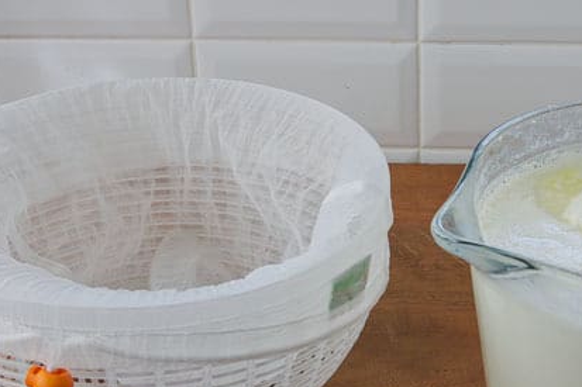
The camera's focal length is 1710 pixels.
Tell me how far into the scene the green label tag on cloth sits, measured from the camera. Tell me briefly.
86.0 cm.

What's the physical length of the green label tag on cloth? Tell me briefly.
Probably 3.3 cm.

